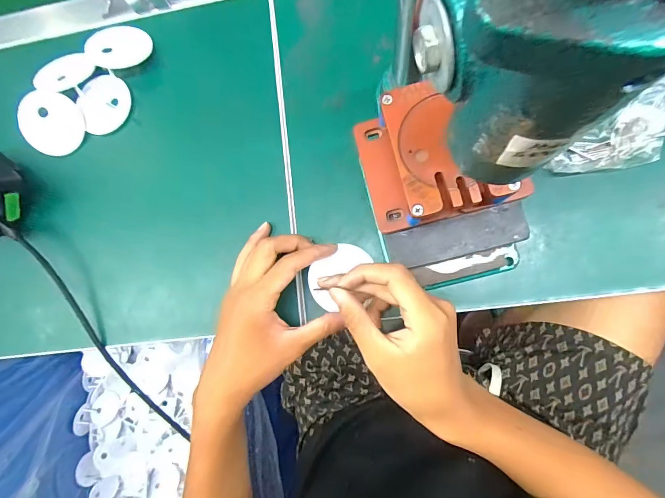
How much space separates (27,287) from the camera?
52.8cm

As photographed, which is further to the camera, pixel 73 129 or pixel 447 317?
pixel 73 129

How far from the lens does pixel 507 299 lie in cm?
32.9

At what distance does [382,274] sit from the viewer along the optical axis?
25.9 centimetres

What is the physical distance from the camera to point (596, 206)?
319 mm

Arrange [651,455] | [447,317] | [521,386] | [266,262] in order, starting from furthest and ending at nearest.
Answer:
[651,455] > [521,386] > [266,262] > [447,317]

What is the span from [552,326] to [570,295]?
0.188 metres

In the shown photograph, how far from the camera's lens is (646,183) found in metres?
0.313

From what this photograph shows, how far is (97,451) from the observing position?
29.72 inches

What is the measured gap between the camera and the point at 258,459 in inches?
24.20

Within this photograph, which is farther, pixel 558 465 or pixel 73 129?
pixel 73 129

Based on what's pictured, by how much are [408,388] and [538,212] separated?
189 millimetres

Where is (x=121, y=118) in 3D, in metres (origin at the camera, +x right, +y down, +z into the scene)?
(-0.220, -0.137, 0.387)

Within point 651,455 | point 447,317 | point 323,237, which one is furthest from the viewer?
point 651,455

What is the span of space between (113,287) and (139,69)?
0.229 metres

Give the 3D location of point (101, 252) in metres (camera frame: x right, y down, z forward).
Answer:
(-0.243, 0.003, 0.391)

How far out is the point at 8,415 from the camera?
0.622 m

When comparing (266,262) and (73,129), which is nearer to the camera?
(266,262)

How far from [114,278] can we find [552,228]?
0.425 meters

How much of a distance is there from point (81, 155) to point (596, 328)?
61.1cm

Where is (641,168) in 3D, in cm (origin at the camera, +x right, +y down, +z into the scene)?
(25.9, -6.7, 31.1)

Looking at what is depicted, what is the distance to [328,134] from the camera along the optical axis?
1.241 feet

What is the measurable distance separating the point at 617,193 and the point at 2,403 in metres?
0.890
